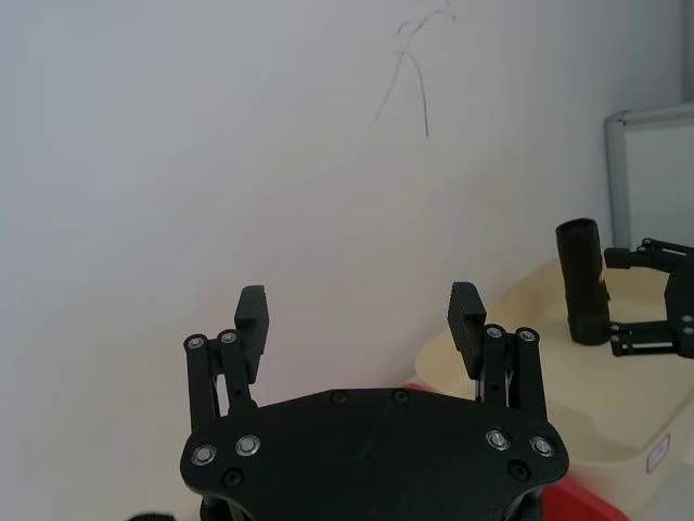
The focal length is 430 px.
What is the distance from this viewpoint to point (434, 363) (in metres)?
0.542

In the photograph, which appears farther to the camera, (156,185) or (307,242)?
(307,242)

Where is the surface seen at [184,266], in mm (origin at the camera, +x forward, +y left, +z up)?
(397, 150, -4)

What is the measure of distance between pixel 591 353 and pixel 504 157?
28.2cm

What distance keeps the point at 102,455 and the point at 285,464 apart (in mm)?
381

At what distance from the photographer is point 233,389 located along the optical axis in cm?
14.1

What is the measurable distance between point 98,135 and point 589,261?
525 mm

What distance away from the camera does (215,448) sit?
10.6cm

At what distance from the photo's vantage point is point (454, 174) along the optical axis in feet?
1.805

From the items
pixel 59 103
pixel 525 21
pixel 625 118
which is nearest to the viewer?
pixel 59 103

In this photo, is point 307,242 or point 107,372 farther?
point 307,242

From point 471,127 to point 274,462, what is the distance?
530 millimetres

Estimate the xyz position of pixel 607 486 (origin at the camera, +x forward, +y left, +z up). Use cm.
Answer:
(31.9, -19.8, -16.9)

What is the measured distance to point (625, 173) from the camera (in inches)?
28.30

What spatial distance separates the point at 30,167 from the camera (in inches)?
12.54

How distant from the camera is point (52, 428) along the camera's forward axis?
36.5 centimetres

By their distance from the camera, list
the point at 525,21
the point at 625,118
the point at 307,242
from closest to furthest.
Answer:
the point at 307,242, the point at 525,21, the point at 625,118

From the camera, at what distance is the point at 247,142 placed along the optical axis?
0.401 m

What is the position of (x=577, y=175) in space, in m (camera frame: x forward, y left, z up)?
(0.693, -0.379, 0.142)

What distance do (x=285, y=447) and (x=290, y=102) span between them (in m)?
0.371

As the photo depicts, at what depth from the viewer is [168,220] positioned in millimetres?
379

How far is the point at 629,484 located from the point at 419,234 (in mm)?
326

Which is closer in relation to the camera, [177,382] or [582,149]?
[177,382]
